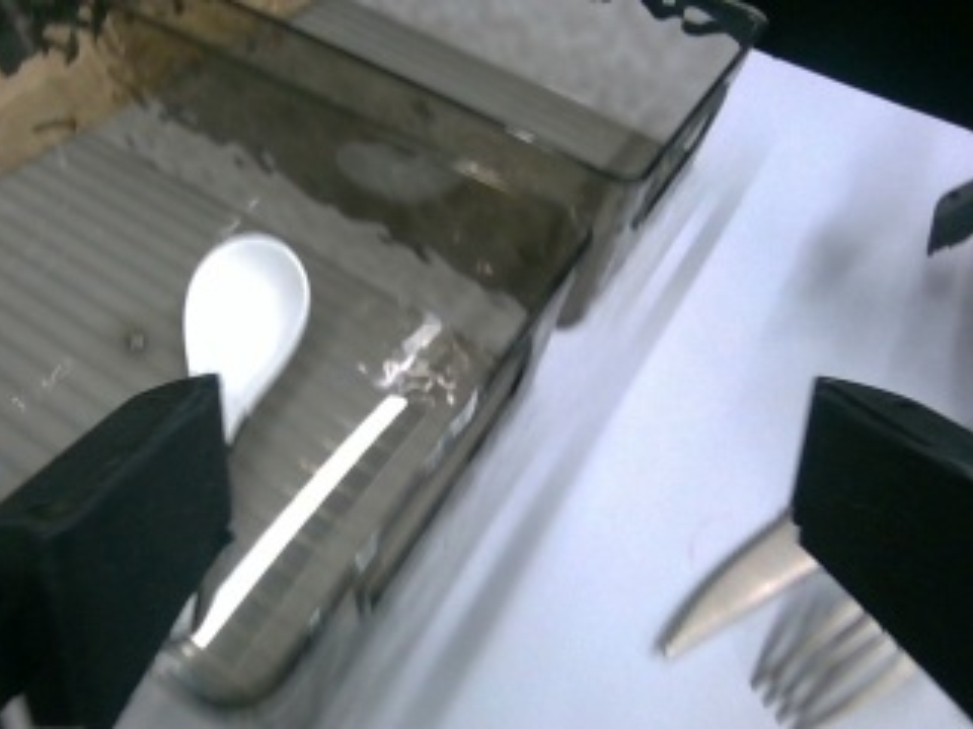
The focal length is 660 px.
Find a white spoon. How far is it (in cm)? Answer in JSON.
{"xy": [250, 287], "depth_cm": 23.8}
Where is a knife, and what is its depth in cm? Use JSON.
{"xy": [764, 569], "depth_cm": 21.7}
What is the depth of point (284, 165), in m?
0.250
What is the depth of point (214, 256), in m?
0.239
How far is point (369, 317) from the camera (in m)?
0.258
